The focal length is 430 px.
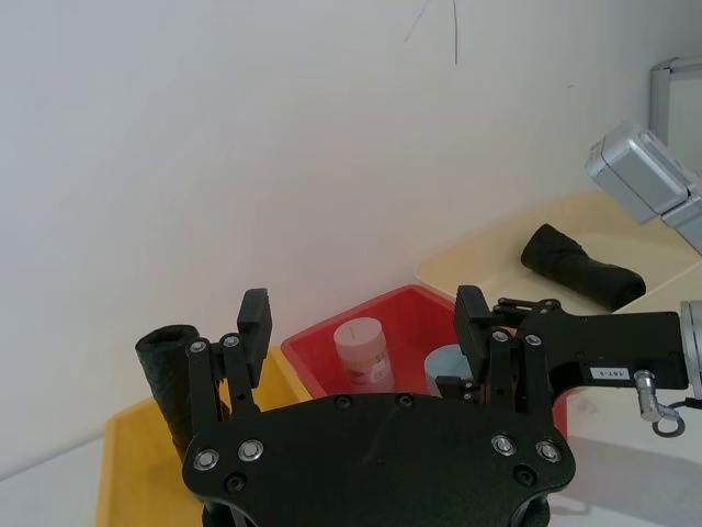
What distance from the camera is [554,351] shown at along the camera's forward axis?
26.3 cm

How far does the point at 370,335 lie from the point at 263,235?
19.1cm

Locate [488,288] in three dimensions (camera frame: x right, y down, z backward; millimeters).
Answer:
(210, 36, -653)

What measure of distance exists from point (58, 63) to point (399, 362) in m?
0.46

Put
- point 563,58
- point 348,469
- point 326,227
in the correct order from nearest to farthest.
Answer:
point 348,469 < point 326,227 < point 563,58

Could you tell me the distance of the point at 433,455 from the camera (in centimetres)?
10.2

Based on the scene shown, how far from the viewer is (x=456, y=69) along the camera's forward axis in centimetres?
58.2

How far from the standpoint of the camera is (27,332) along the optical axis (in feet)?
1.41

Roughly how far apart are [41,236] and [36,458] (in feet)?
0.79

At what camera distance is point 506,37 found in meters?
0.60

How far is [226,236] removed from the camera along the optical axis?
505 mm

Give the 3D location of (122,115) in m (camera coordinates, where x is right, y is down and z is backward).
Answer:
(-0.225, -0.147, -0.423)

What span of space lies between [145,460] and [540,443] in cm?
41.8

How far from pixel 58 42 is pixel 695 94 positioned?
0.92 metres

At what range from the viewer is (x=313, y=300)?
580 millimetres

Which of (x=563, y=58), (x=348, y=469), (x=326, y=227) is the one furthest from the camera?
(x=563, y=58)

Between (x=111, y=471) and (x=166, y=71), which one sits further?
(x=166, y=71)

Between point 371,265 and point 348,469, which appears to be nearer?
point 348,469

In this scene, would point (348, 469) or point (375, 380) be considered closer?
point (348, 469)

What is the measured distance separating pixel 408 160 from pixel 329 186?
12.6 centimetres

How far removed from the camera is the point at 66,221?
42.5 centimetres

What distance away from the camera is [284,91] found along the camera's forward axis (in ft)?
1.61

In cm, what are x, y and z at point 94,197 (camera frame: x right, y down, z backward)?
(-25.7, -6.8, -43.2)
